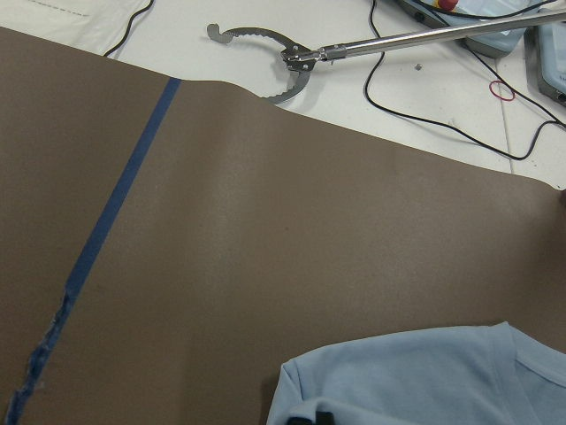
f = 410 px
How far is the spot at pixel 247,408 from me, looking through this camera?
About 23.5 centimeters from the camera.
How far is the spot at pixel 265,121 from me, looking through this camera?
About 34.8 centimeters from the camera.
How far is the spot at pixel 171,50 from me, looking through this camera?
About 52.2 centimeters from the camera.
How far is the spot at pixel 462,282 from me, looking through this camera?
About 30.8 centimeters from the camera.
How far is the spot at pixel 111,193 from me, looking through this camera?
About 28.6 centimeters from the camera.
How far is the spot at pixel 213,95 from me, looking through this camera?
About 35.0 centimeters from the camera.
